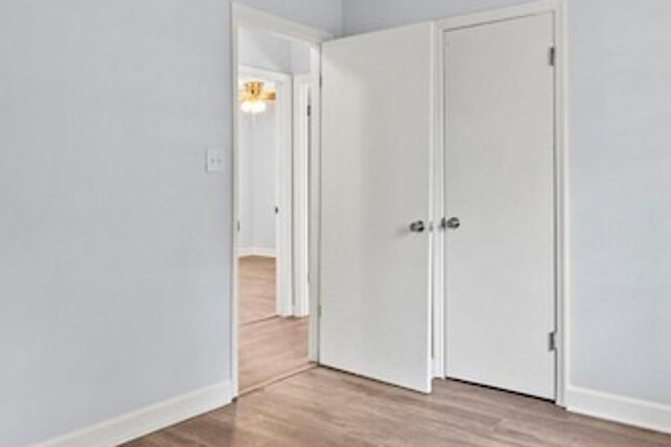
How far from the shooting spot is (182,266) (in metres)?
2.97

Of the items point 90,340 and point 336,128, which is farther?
point 336,128

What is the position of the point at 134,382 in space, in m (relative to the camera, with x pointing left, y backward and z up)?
(0.96, -2.77, -0.74)

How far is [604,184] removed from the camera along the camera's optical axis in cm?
316

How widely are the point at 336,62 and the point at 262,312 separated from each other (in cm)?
252

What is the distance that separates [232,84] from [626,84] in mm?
2021

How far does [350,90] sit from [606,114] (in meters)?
1.44

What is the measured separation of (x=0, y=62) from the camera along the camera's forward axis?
2.15m

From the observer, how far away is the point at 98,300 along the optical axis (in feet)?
8.48

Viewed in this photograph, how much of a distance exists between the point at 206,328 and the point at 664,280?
2274mm

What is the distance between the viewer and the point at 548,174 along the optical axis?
3.32 m

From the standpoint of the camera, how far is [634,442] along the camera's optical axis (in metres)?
2.95

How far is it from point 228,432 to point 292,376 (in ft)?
2.84

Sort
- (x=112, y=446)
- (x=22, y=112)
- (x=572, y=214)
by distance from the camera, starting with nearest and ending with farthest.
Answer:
1. (x=22, y=112)
2. (x=112, y=446)
3. (x=572, y=214)

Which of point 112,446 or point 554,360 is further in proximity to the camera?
point 554,360

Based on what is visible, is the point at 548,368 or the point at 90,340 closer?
the point at 90,340

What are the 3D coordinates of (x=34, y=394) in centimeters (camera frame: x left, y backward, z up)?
(124, -236, -70)

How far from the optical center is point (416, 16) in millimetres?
3715

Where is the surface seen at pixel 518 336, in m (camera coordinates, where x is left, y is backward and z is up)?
(-1.00, -3.48, -0.61)

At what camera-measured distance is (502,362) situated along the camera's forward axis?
11.6ft

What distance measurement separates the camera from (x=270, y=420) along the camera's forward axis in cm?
304

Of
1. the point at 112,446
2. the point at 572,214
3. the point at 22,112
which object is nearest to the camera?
the point at 22,112

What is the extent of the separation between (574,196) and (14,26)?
282 cm
